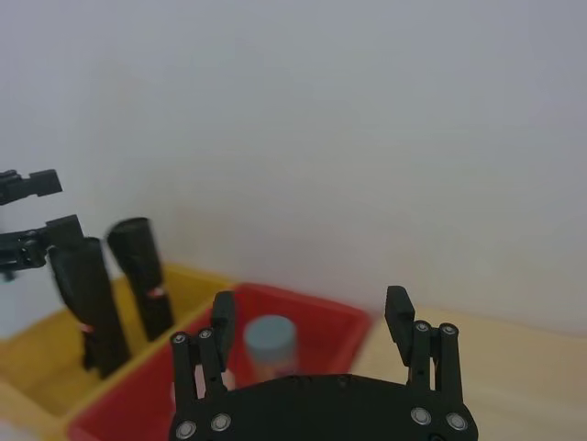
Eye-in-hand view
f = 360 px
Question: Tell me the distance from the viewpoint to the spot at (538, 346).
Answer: 320 mm

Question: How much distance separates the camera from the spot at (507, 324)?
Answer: 336 mm

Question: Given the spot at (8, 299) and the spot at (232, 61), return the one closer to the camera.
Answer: the spot at (232, 61)

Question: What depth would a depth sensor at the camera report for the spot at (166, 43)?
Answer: 417 mm

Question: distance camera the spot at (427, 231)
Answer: 354 mm

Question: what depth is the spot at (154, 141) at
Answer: 484 mm

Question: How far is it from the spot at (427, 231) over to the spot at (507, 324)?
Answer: 112 mm

